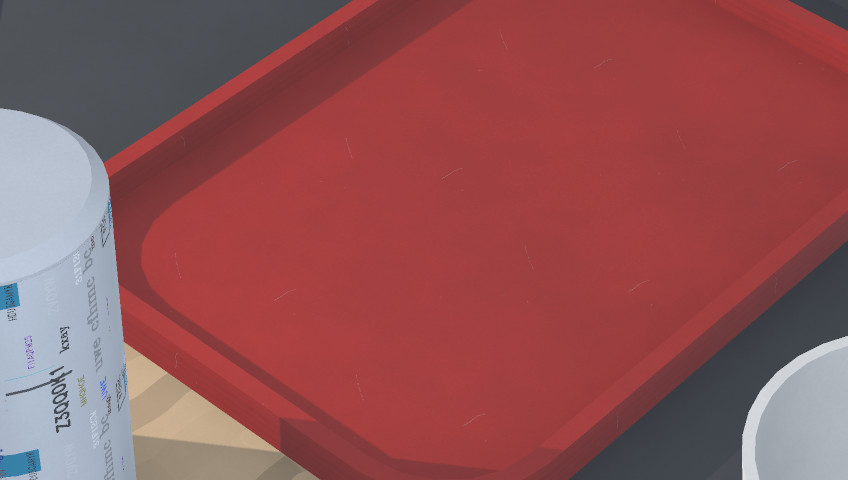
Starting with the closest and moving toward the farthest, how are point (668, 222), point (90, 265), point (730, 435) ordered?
point (90, 265), point (730, 435), point (668, 222)

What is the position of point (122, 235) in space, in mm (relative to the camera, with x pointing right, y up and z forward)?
(-93, 1, 803)

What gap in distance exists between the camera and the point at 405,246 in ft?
2.629

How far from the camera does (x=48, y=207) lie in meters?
0.635

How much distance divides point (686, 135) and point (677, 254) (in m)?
0.057

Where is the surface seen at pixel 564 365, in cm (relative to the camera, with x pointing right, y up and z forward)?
(4.1, -3.7, 76.4)

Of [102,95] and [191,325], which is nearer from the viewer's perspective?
[191,325]

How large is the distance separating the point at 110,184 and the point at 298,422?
0.121 meters

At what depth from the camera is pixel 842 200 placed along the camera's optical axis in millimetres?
802

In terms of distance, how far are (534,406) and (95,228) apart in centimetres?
17.0

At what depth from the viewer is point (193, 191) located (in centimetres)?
81.9

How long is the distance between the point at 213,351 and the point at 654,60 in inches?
8.06

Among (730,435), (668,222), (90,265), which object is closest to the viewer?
(90,265)

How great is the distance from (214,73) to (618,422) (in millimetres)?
209

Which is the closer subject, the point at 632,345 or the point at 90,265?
the point at 90,265

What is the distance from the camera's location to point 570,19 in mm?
886

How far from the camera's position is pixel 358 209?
32.02 inches

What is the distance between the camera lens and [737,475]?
74.0 cm

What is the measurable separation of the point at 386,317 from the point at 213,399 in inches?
2.37

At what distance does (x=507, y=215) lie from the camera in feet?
2.665

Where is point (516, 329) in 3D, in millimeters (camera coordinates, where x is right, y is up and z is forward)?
(28, -27, 775)

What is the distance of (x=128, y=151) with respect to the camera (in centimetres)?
81.5
